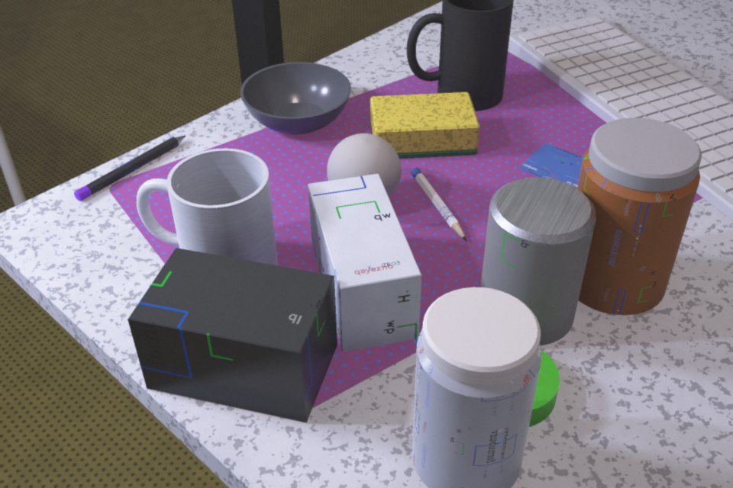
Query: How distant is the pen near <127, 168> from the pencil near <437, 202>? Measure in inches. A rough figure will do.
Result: 12 inches.
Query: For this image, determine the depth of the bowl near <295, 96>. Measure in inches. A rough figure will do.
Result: 36 inches.
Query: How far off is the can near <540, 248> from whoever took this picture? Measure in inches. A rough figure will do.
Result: 22 inches.
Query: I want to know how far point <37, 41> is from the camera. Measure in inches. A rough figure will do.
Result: 117 inches.
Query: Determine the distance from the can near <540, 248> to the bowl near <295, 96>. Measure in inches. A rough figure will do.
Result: 16 inches.
